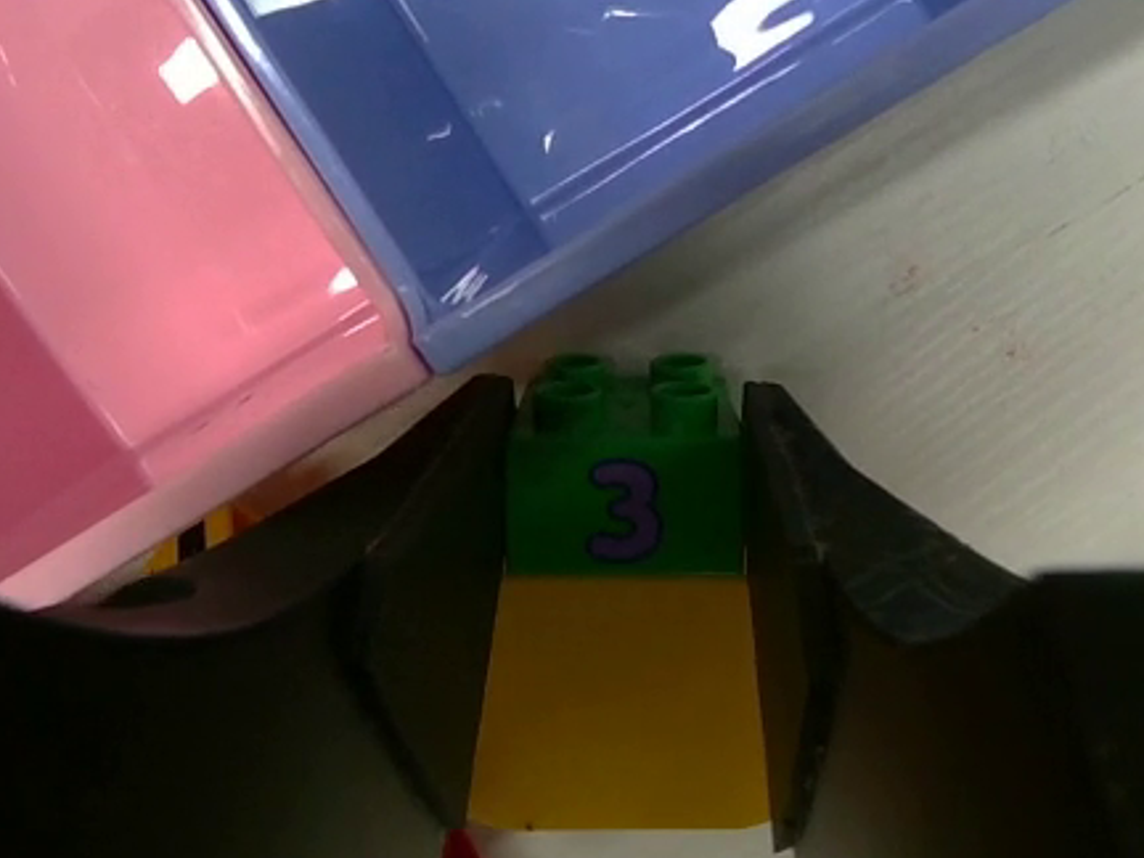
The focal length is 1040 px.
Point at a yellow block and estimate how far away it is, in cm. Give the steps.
Pixel: (620, 700)
Edges: (619, 578), (619, 827)
Size in pixels = 827 − 578 = 249 px
Actual size ≈ 3.4 cm
Distance = focal length × actual size ÷ size in pixels = 1040 × 3.4 ÷ 249 = 14.2 cm
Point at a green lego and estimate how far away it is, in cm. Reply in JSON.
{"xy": [620, 462], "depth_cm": 13.4}
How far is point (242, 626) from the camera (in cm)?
6.1
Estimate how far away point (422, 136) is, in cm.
12.4
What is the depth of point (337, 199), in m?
0.091
